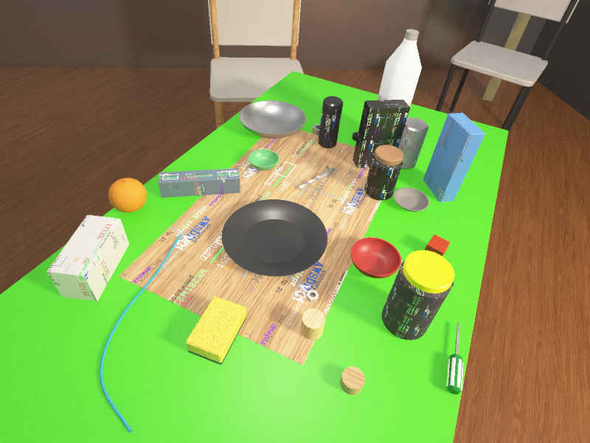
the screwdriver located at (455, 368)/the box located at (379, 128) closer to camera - the screwdriver
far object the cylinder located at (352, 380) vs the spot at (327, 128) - the spot at (327, 128)
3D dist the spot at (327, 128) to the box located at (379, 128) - 6.0 in
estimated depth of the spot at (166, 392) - 22.8 in
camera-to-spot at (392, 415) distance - 22.7 in
